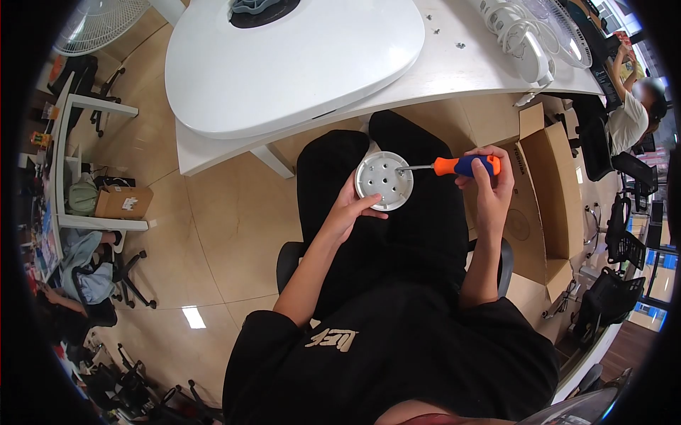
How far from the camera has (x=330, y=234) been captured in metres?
0.373

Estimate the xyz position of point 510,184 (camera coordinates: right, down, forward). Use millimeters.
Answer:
(227, -18, 251)

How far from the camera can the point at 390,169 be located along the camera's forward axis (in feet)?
1.284

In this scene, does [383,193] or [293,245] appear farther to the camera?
[293,245]

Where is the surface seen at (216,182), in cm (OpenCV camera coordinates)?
(-65.9, -7.3, 92.5)

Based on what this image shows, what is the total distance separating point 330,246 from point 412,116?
0.881 meters

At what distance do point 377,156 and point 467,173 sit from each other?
0.540 feet

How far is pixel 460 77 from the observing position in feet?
0.857

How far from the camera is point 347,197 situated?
1.261 ft

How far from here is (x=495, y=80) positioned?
0.266 m

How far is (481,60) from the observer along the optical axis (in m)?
0.262

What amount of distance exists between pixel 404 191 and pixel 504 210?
185mm

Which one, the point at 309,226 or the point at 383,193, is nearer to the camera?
the point at 383,193

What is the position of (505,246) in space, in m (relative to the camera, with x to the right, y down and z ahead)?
(0.415, 0.135, 0.472)

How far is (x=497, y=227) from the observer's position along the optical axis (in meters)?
0.270

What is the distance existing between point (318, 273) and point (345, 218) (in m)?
0.121

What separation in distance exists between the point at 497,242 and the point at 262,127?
36.6 cm

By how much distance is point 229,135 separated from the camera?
0.218 metres

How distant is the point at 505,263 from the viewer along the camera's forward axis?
45.0 cm

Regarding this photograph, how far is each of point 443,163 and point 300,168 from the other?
36.9 centimetres
